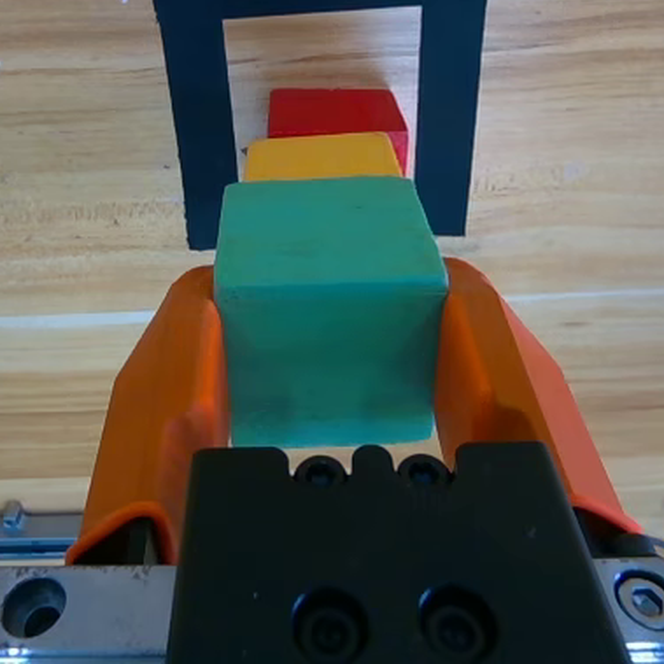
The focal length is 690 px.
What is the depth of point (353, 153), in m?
0.177
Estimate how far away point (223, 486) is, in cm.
7.7
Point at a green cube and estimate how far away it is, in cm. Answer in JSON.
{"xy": [332, 305], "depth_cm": 12.2}
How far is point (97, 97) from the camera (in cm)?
22.9
